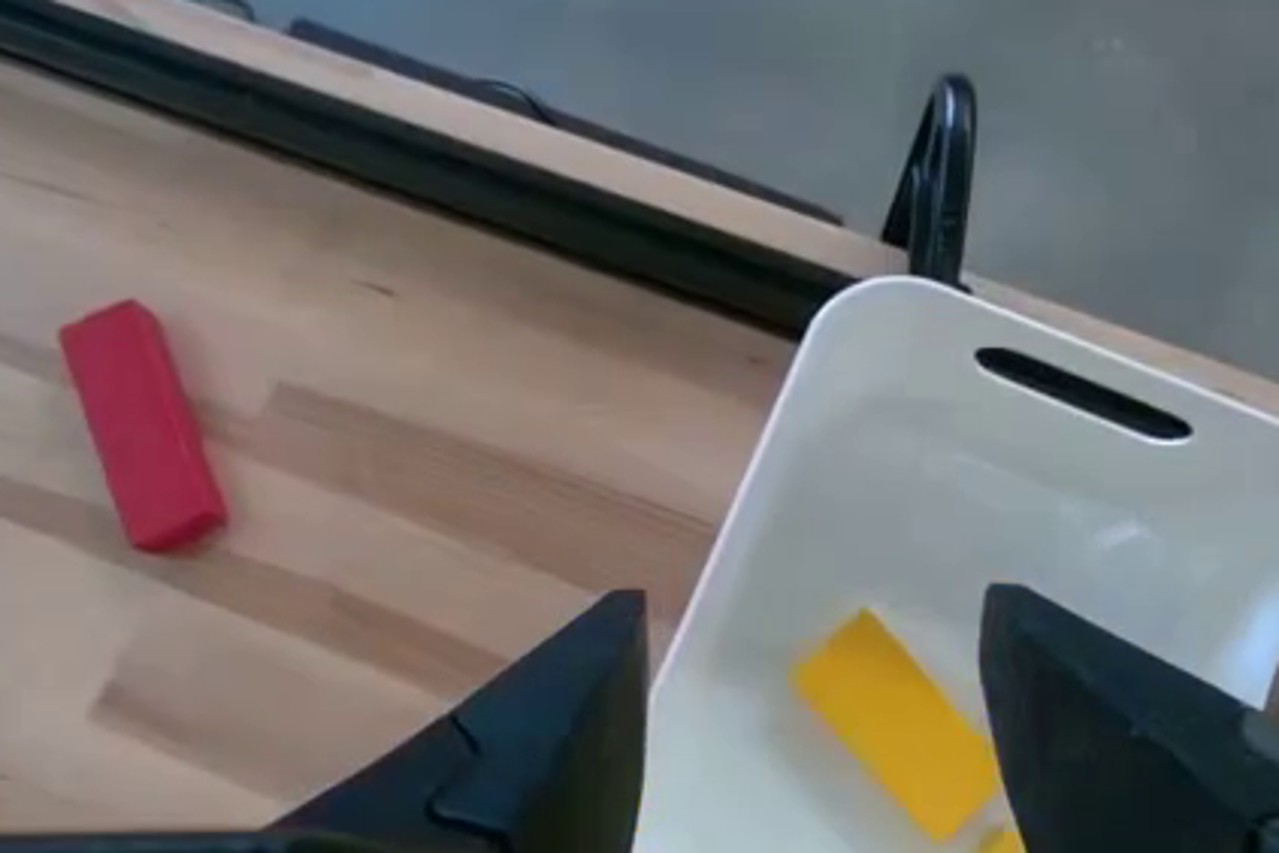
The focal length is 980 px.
The real width of the yellow block seen at 866,685 is roughly 3 cm.
The span of the red block seen at 125,379 from edge to edge is 3 cm.
The object referred to as the red block seen at 125,379 is roughly 8 cm long.
